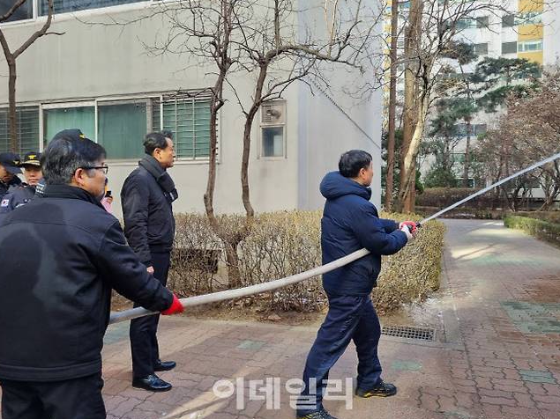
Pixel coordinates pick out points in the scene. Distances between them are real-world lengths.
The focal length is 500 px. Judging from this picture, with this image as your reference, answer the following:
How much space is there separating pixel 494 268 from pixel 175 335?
764 centimetres

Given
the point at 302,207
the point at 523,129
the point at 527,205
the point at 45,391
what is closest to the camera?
the point at 45,391

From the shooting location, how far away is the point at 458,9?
863cm

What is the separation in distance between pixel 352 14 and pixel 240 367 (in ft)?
28.6

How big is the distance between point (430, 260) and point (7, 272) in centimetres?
601

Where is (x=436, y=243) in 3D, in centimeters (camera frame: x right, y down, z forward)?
(246, 54, 784)

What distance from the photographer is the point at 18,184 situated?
4855 mm

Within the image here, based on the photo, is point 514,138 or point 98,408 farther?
point 514,138

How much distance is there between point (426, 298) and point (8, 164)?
551cm

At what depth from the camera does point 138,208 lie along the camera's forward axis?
3.67 metres

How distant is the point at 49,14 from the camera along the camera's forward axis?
7.08m

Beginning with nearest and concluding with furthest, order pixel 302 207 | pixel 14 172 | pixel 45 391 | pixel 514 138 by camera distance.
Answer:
pixel 45 391 < pixel 14 172 < pixel 302 207 < pixel 514 138

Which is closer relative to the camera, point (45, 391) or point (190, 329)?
point (45, 391)

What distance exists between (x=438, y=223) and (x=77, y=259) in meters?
9.19

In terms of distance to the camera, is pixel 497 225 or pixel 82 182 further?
pixel 497 225

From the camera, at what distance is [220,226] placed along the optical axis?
6179mm

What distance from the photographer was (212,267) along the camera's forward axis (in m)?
6.20

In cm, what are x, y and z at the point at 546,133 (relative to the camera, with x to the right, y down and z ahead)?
(798, -229, 1490)

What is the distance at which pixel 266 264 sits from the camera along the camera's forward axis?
5934mm

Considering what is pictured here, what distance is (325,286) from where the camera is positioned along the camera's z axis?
341 cm

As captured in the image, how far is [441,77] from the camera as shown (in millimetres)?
11955

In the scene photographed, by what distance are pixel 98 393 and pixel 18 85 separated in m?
9.15

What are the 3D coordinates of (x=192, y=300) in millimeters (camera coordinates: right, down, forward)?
(-459, 480, 2621)
